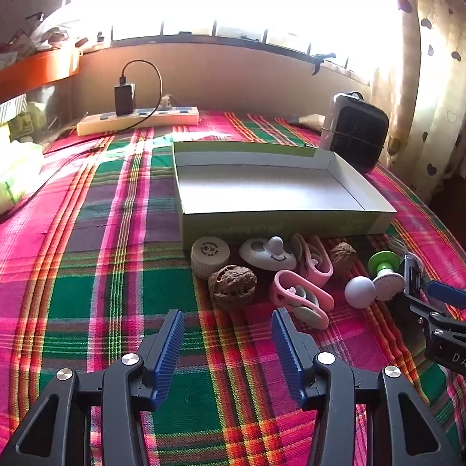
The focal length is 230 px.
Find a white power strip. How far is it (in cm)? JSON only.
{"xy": [176, 116], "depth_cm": 38.6}
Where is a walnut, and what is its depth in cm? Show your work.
Location: (232, 285)
Endpoints: (208, 287), (255, 287)
Size in the image = 255 - 208 = 47 px
Actual size ≈ 3.0 cm
Depth = focal length · actual size / size in the image = 230 · 3.0 / 47 = 14.7 cm
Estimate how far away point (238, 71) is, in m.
0.485
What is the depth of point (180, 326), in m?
0.111
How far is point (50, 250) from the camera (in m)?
0.164
